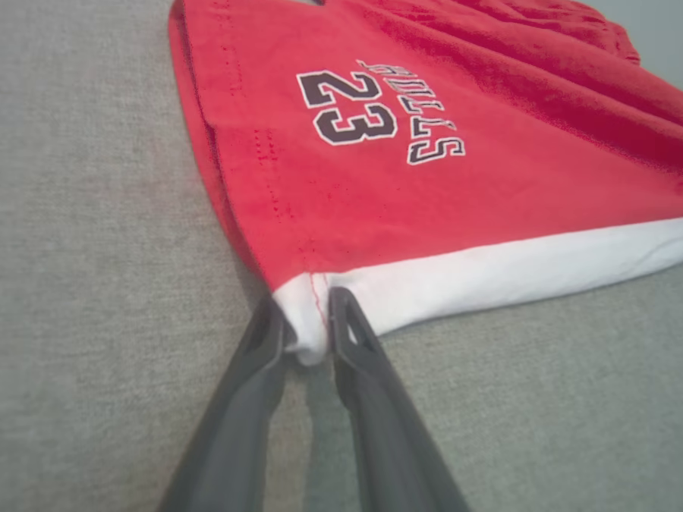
Pixel (646, 390) has a depth from the camera of 14.5 cm.
Along the camera's viewing axis, pixel (626, 228) is 16.7 cm out.
Taking depth into account, pixel (626, 228) and pixel (18, 79) are 23.6 cm apart.
The picture puts pixel (561, 28) at a depth of 24.3 cm.
